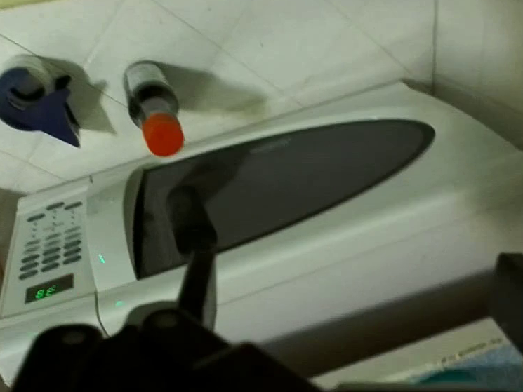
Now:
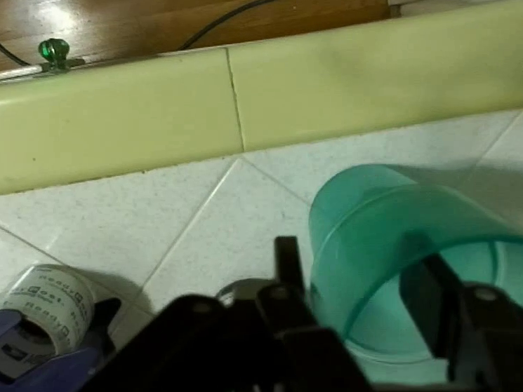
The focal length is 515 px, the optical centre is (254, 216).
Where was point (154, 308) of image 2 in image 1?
[91, 81]
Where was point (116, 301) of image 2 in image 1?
[68, 77]
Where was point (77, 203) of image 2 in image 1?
[40, 15]
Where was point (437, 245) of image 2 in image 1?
moved
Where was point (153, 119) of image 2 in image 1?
out of view
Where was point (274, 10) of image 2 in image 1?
out of view
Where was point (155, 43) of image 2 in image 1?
out of view
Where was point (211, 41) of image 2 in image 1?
out of view
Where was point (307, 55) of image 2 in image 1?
out of view
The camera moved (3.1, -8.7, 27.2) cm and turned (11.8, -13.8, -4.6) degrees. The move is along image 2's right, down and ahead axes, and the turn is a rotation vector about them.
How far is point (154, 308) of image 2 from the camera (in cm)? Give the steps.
Same point in image 1: (91, 81)
Lens distortion: small
Corrected for the turn = (91, 81) rotated by (-11.8, 13.8, 4.6) degrees = (230, 187)
Shift in y = 187 - 308 = -121 px
Pixels from centre = 187 - 216 = -29 px
Depth = (focal length * move down - pixels from centre * move ahead) / shift = (515 * (-8.7) - (-29) * 27.2) / (-121) = (-4480.5 - (-788.8)) / (-121) = -3691.7 / (-121) = 30.5 cm
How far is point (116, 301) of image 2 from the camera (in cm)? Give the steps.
Same point in image 1: (68, 77)
Lens distortion: small
Corrected for the turn = (68, 77) rotated by (-11.8, 13.8, 4.6) degrees = (210, 182)
Shift in y = 182 - 301 = -119 px
Pixels from centre = 182 - 216 = -34 px
Depth = (focal length * move down - pixels from centre * move ahead) / shift = (515 * (-8.7) - (-34) * 27.2) / (-119) = (-4480.5 - (-924.8)) / (-119) = -3555.7 / (-119) = 29.9 cm
